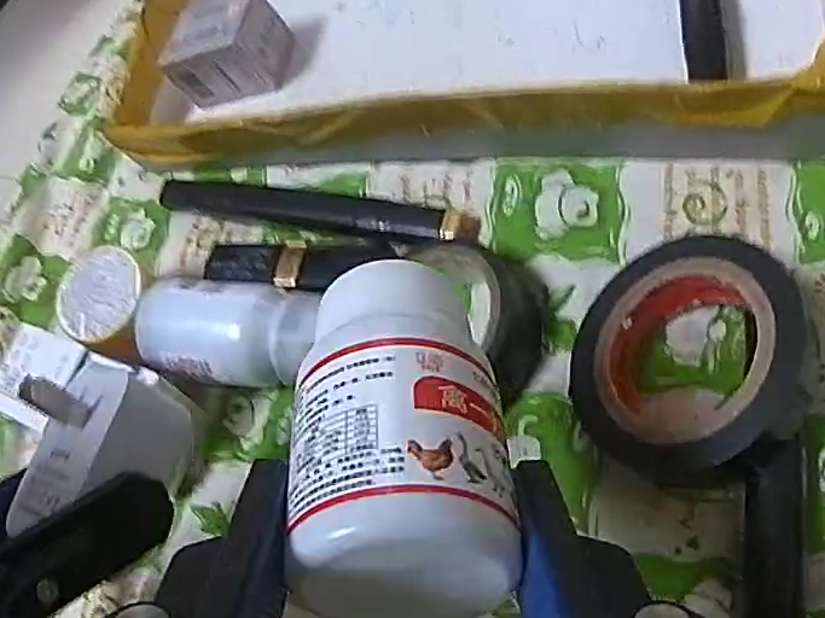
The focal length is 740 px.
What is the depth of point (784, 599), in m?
0.135
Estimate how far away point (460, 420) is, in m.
0.108
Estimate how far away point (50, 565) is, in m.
0.128
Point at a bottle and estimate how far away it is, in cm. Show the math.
Location: (400, 435)
Edges: (289, 449), (506, 441)
Span in the image = √((506 - 289)² + (449 - 441)²) = 217 px
Physical span ≈ 3.3 cm
Distance = focal length · physical span / span in the image = 740 · 3.3 / 217 = 11.3 cm
